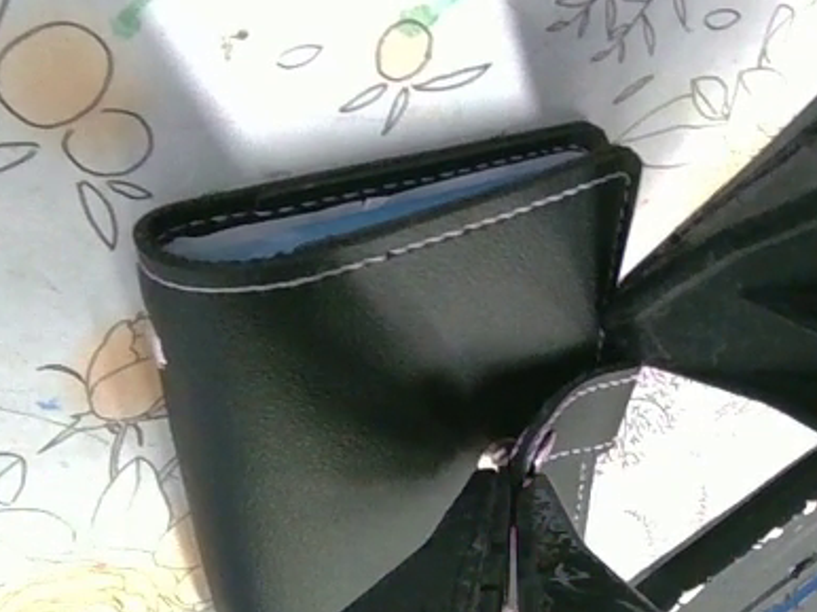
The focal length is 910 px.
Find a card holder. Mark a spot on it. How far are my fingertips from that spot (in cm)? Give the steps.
Where the fingertips would meet: at (509, 489), depth: about 14.9 cm
Card holder: at (377, 295), depth: about 12.2 cm
Ahead = object depth - fingertip depth = 12.2 - 14.9 = -2.7 cm
Right of the fingertips: about -1.7 cm
Down from the fingertips: about -2.9 cm
Straight-line distance = sqrt(ahead^2 + right^2 + down^2) = sqrt((-2.7)^2 + (-1.7)^2 + (-2.9)^2) = 4.3 cm
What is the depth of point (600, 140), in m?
0.145
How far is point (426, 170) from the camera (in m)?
0.131
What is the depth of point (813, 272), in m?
0.119
